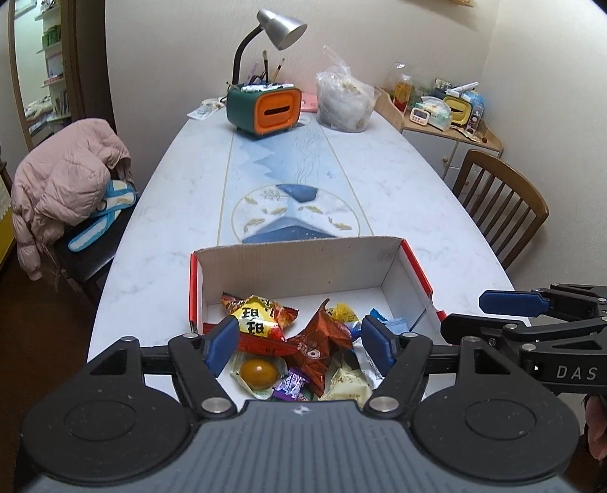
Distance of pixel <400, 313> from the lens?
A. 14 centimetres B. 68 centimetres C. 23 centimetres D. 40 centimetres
D
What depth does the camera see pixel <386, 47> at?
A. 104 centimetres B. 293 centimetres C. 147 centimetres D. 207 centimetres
A
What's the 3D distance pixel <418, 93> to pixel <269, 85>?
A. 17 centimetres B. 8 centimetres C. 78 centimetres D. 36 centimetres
C
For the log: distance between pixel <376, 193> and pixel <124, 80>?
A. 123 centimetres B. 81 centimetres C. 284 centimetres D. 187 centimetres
A
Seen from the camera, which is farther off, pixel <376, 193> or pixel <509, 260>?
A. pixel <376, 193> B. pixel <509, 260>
B
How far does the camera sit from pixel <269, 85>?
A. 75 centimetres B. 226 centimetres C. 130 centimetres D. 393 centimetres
A
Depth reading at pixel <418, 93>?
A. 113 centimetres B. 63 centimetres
A
